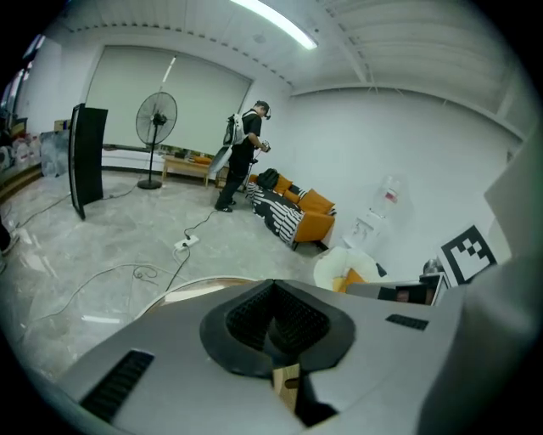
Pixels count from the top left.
Query: in the picture how much farther away the spot at column 293, row 174 is than the person located at column 246, row 153
(in feet) No need to be exact.
Result: 3
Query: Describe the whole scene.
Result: A bright room with white walls and a shiny grey tiled floor is seen through a wide-angle lens, with parts of a gripper in the foreground. A person in dark clothes with a backpack stands near an orange sofa draped with a black and white cloth. A standing fan, a tall dark panel and some loose cables are also in the room.
Query: How much is the distance from the spot at column 177, row 166 to the person located at column 246, row 153 (feet)? No need to be exact.
Result: 4
Query: Quick one: depth of the orange sofa located at column 313, row 217 (feet)? No need to be exact.
Result: 5
Query: The orange sofa located at column 313, row 217 and the spot at column 216, row 144: distance (feet)? No need to be exact.
Result: 8
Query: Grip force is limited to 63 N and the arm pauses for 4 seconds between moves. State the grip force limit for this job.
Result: The grip force limit is 63 N.
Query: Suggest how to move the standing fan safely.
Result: Unplug it and hold the pole.
